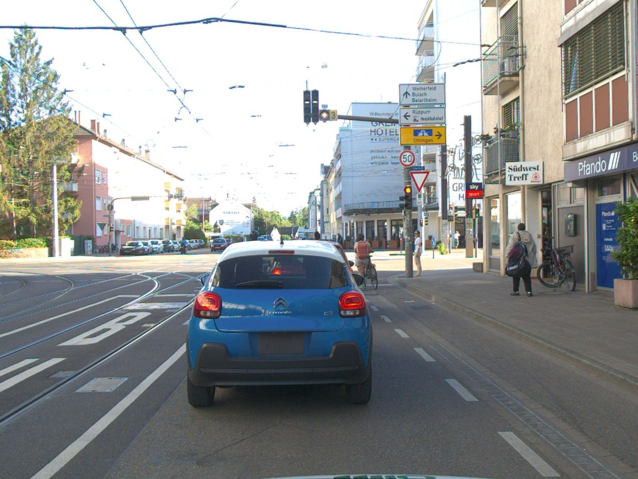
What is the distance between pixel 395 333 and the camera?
1049 cm

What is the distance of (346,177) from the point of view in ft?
243

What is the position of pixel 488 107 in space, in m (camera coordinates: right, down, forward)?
(5.98, -4.42, 22.43)

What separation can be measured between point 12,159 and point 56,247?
8.23 m

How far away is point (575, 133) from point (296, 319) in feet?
35.6

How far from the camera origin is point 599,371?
7085mm

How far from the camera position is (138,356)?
866cm

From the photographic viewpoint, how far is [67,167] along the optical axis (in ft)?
197

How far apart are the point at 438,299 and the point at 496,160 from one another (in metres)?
6.17

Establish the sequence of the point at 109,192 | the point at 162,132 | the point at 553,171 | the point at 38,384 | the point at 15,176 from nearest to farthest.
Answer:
the point at 38,384
the point at 553,171
the point at 162,132
the point at 15,176
the point at 109,192

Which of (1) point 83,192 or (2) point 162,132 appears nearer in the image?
(2) point 162,132

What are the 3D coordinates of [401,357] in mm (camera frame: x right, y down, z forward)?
(1083, 1474, 8423)

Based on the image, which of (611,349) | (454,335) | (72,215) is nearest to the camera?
(611,349)

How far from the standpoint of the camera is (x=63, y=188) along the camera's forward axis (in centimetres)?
6833

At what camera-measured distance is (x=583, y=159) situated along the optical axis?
13824 millimetres

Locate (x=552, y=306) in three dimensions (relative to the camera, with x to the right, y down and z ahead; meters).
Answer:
(4.46, 1.23, 12.14)

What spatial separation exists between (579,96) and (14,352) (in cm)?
1170

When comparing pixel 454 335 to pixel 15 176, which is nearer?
pixel 454 335

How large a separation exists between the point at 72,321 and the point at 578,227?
11.5 metres

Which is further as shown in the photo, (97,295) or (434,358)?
(97,295)

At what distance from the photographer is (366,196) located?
73.9m

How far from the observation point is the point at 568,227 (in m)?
15.9

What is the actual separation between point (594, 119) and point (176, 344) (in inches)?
366
